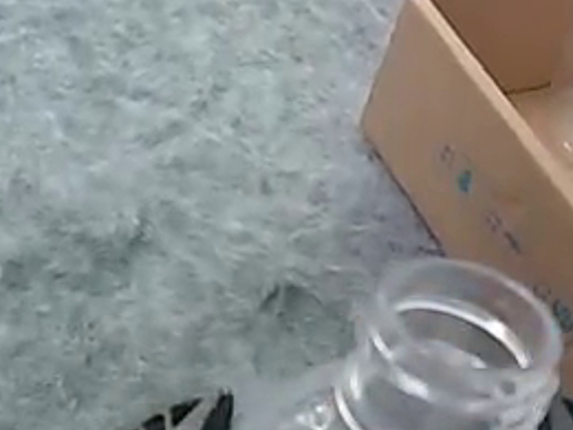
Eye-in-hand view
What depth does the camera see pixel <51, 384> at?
0.229 metres
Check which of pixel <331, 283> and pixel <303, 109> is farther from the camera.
pixel <303, 109>
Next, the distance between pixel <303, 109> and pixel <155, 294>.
0.085 metres
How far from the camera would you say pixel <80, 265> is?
0.251 metres
